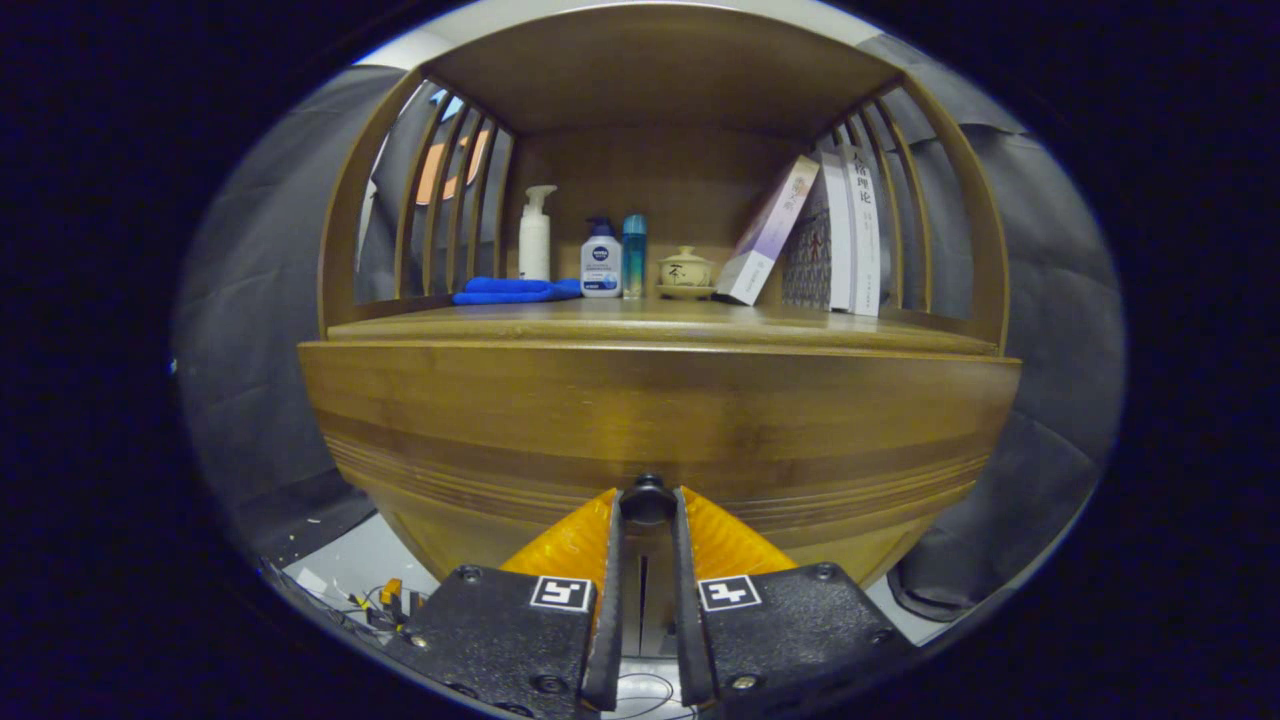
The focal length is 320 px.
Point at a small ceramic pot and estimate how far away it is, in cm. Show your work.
Position in the image: (682, 268)
Edge pixels: (660, 266), (710, 266)
Span in pixels = 710 - 660 = 50 px
Actual span: about 6.6 cm
Distance = focal length * actual span / span in pixels = 320 * 6.6 / 50 = 42.2 cm
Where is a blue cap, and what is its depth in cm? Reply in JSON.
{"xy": [633, 226], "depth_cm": 41.8}
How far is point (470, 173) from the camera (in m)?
0.34
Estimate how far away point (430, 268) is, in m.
0.29
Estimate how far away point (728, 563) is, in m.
0.08
